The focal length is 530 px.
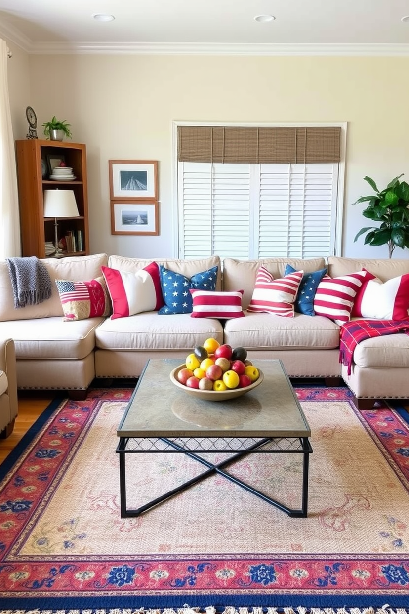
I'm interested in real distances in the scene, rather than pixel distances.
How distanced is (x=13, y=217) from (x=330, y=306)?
9.06ft

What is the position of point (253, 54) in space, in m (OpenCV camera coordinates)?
(0.48, -2.52, 5.13)

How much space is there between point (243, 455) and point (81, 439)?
3.36 ft

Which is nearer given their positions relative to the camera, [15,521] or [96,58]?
[15,521]

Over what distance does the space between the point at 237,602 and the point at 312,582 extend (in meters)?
0.31

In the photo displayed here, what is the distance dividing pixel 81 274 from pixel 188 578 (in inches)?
109

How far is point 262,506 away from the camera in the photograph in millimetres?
2535

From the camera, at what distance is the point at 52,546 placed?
231cm

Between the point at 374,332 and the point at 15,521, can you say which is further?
the point at 374,332

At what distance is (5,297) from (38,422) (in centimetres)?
110

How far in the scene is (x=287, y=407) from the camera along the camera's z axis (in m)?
2.57

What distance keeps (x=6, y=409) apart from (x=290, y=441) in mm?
1658

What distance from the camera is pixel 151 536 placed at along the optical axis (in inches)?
92.1

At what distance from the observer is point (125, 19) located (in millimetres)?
4332

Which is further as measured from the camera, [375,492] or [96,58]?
[96,58]

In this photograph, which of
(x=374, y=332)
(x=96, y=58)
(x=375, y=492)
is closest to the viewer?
(x=375, y=492)

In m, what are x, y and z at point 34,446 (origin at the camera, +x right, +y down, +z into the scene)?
(-0.99, 0.81, 3.14)

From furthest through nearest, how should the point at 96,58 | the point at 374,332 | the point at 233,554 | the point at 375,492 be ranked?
1. the point at 96,58
2. the point at 374,332
3. the point at 375,492
4. the point at 233,554

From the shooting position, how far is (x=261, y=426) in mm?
2358

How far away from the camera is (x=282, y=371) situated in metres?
3.07

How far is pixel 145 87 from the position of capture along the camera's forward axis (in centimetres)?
525

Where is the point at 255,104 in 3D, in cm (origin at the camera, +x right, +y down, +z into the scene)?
(51, -205, 525)

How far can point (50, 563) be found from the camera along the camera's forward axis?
7.22 feet
